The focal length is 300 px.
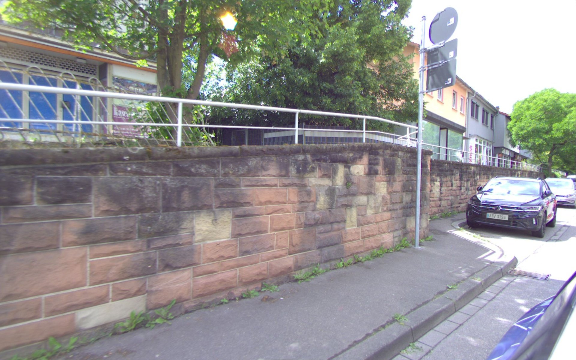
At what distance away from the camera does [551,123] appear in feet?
77.6

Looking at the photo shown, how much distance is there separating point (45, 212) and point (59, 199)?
117 mm

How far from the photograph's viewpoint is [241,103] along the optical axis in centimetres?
333

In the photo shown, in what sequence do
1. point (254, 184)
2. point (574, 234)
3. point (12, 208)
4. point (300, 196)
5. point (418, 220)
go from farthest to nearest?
1. point (574, 234)
2. point (418, 220)
3. point (300, 196)
4. point (254, 184)
5. point (12, 208)

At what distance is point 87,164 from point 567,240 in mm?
9968

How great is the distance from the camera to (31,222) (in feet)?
6.73

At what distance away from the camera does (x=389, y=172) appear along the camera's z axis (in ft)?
16.9

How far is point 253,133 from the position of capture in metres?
15.5

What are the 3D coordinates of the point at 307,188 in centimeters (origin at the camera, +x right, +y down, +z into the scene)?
(31, 15, 381)

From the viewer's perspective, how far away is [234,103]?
327 cm

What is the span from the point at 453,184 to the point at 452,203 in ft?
2.25

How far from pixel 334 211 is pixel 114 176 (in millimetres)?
2795

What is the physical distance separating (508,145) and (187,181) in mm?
37277

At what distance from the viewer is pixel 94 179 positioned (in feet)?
7.52

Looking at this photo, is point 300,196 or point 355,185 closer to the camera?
point 300,196

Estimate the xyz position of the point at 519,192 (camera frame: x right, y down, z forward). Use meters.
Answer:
(6.79, 0.43, 8.61)

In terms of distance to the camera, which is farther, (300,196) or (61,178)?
(300,196)

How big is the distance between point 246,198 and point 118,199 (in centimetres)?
124

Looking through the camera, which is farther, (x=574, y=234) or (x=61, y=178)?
(x=574, y=234)

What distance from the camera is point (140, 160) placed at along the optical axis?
2548 mm

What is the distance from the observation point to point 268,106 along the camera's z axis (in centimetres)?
360

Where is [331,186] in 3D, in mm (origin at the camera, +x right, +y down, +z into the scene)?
(655, 138, 4144)

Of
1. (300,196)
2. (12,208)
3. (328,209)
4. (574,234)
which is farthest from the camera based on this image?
(574,234)
